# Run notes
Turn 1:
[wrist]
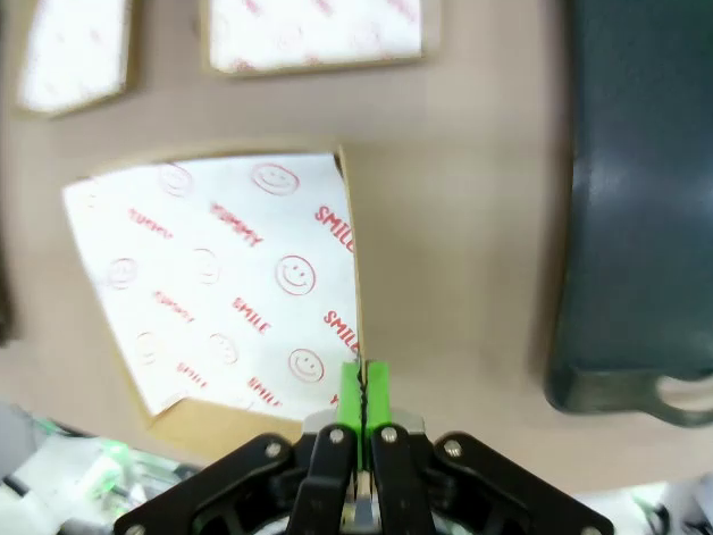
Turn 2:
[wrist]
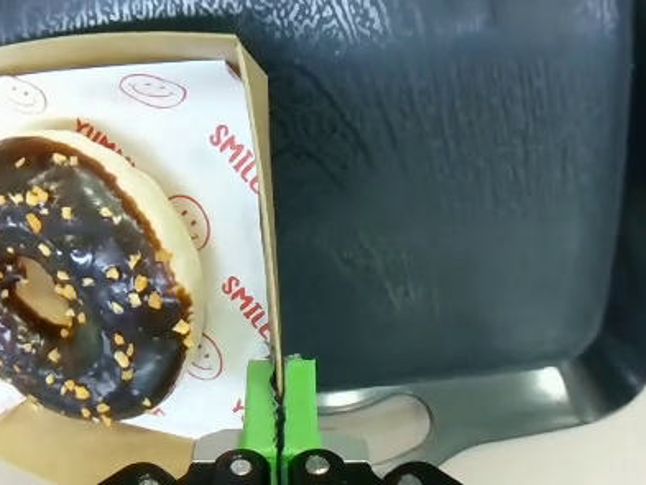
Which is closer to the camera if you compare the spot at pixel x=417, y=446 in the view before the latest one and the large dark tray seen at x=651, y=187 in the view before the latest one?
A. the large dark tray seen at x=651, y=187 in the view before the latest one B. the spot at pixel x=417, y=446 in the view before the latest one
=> B.
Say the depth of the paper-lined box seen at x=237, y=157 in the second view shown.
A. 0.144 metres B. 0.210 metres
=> A.
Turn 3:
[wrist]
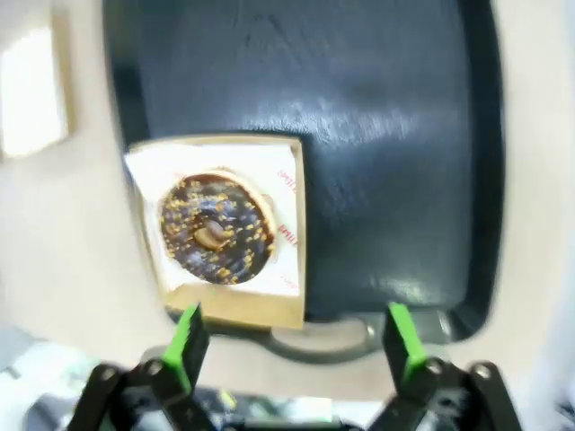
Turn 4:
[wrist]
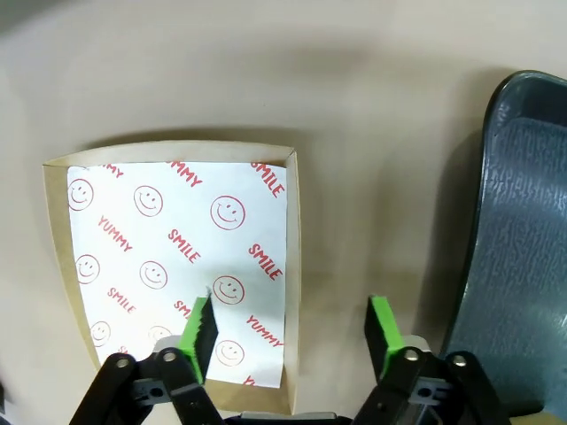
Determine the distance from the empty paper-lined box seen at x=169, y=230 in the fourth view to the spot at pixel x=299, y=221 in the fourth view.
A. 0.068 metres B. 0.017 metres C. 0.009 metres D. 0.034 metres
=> A.
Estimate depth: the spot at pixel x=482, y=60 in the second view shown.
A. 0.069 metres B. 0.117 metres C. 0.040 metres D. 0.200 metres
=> D.
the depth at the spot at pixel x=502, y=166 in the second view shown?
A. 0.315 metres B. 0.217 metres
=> B.
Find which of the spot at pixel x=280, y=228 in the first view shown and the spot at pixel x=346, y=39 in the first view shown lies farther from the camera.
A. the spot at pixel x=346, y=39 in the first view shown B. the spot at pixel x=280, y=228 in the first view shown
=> A.
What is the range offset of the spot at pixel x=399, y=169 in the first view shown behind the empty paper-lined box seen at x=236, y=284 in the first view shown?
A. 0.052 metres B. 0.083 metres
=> B.
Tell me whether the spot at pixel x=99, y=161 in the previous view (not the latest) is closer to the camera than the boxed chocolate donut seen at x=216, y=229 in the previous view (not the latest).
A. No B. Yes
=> A.
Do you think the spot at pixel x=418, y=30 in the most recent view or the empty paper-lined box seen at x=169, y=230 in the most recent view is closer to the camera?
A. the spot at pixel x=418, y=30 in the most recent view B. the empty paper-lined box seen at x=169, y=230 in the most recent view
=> A.
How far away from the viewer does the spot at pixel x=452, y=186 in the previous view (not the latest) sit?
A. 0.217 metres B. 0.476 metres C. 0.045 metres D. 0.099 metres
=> A.
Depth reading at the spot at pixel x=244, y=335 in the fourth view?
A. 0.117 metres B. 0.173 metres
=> B.
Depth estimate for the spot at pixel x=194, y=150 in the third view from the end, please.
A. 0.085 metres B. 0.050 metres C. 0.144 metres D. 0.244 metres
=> C.
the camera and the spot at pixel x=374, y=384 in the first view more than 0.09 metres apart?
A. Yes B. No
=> A.
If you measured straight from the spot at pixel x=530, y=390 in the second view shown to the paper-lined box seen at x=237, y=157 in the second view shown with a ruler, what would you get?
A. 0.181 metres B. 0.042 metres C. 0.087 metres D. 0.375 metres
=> A.
